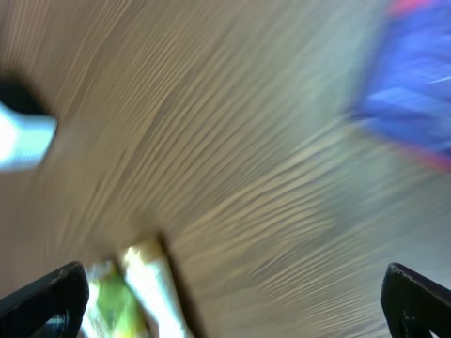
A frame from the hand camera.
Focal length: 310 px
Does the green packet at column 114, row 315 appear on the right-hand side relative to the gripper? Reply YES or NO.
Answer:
NO
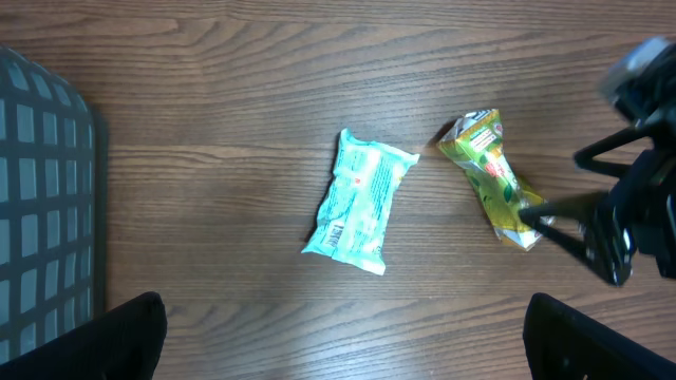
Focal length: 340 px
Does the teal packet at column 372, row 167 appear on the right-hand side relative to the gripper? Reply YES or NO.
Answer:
YES
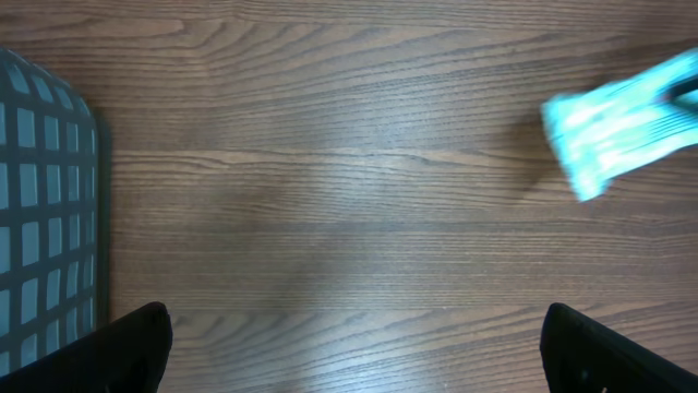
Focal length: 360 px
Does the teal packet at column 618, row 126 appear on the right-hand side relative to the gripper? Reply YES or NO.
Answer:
YES
